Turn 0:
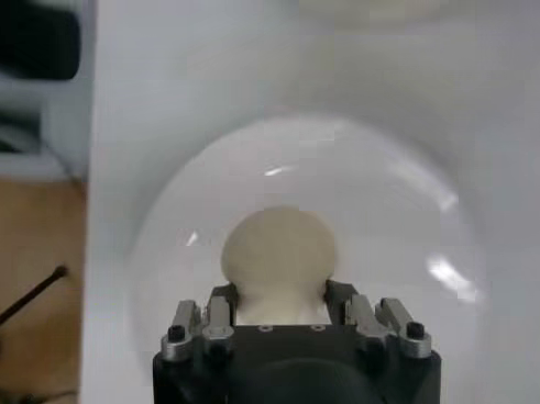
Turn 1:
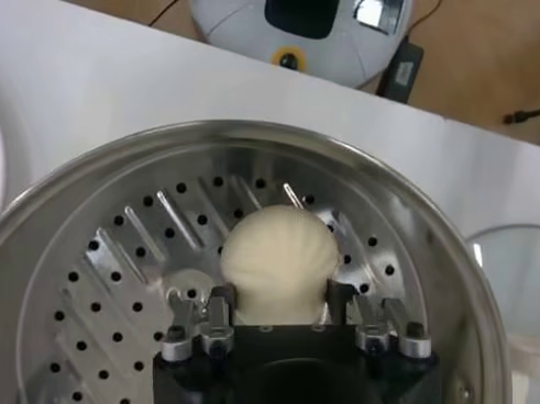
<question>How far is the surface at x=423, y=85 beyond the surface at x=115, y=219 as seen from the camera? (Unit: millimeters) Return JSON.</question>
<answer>{"answer_mm": 936}</answer>
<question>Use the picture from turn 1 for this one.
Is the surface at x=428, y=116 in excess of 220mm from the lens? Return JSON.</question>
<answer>{"answer": true}</answer>
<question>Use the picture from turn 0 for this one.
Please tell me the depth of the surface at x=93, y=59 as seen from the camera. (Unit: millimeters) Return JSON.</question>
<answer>{"answer_mm": 818}</answer>
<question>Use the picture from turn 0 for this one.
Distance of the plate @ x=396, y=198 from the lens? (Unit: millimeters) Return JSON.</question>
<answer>{"answer_mm": 329}</answer>
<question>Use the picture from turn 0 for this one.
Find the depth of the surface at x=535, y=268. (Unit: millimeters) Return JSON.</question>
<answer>{"answer_mm": 352}</answer>
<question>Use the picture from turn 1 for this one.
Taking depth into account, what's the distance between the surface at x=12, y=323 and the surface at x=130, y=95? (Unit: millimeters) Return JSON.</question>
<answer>{"answer_mm": 241}</answer>
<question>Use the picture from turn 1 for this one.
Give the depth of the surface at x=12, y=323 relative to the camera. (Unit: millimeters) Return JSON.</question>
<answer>{"answer_mm": 216}</answer>
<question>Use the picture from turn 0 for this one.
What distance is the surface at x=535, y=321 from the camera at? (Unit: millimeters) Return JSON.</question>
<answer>{"answer_mm": 350}</answer>
